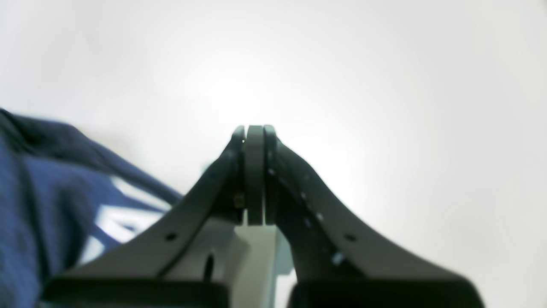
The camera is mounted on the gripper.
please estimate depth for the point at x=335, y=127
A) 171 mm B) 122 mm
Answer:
A
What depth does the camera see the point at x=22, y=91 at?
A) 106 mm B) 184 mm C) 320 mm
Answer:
B
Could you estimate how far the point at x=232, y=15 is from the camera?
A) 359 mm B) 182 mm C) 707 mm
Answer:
B
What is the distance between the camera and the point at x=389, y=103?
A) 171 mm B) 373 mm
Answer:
A
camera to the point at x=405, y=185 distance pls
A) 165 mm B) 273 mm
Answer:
A
